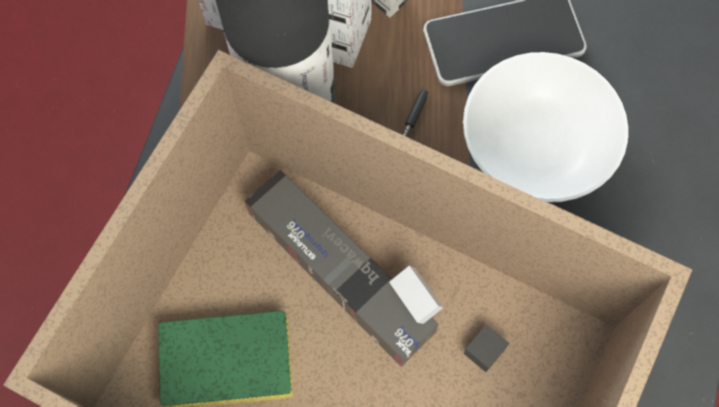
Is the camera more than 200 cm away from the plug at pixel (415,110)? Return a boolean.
False
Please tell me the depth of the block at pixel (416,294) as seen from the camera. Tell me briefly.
Roughly 79.1 cm from the viewpoint.
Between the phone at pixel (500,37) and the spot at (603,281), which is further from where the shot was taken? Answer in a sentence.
The phone at pixel (500,37) is farther.
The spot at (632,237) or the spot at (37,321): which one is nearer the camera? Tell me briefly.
The spot at (632,237), I think.
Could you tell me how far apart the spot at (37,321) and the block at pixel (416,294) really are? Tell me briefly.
122.1 cm
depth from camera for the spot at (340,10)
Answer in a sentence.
It's 83.9 cm away.
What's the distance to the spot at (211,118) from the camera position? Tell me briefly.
Roughly 76.9 cm.
